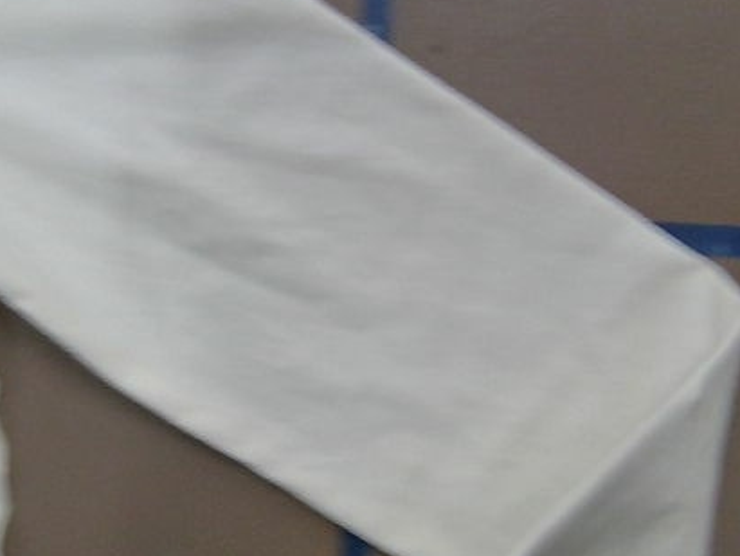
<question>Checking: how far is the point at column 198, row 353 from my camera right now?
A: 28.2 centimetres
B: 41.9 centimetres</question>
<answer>A: 28.2 centimetres</answer>
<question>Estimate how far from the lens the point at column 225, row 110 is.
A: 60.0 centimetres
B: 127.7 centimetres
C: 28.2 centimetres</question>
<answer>C: 28.2 centimetres</answer>
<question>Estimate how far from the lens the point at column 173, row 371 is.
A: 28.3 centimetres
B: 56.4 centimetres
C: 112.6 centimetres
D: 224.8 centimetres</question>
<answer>A: 28.3 centimetres</answer>
